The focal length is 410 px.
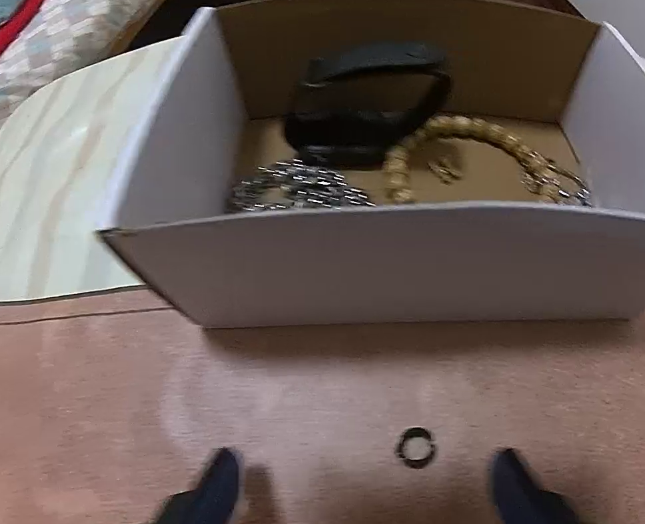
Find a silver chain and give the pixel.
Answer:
(294, 191)

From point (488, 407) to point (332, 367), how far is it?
0.181 feet

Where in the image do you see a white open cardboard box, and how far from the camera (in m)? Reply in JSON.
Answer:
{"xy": [415, 271], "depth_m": 0.106}

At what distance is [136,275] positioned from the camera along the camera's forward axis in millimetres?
108

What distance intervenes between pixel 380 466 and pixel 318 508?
0.080 feet

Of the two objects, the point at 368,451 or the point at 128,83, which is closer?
the point at 368,451

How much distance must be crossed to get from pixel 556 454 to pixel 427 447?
47mm

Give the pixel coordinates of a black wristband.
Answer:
(368, 105)

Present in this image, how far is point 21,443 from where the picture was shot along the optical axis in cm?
13.3

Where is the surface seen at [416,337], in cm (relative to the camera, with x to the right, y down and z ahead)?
(3.3, 2.6, 13.8)

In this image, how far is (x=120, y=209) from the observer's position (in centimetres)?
9.3

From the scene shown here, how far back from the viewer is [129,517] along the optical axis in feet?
0.379

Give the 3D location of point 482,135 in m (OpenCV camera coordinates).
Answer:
(0.073, -0.063, 0.179)

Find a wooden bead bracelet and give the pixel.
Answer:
[468,148]

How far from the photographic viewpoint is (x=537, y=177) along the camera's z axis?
166 millimetres

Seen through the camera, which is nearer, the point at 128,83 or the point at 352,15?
the point at 352,15

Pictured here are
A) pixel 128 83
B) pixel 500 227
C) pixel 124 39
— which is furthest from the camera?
pixel 124 39

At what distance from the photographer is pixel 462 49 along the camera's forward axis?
15.8 centimetres

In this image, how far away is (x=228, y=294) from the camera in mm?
120

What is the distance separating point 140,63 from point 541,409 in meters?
0.325

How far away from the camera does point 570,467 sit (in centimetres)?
10.8
